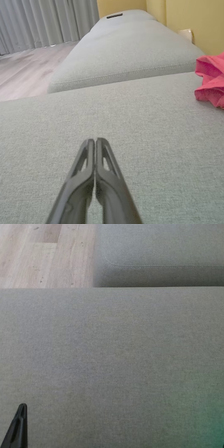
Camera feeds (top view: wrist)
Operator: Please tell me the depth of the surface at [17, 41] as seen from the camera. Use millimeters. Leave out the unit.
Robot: 3817
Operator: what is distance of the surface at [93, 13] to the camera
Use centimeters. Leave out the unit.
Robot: 358.5
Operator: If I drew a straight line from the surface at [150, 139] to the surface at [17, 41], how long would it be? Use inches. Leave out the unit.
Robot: 166.3
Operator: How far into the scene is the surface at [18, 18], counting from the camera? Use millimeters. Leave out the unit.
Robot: 3632
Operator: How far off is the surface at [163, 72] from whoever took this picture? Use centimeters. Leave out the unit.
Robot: 66.3
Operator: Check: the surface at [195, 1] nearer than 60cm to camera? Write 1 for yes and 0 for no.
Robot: 0
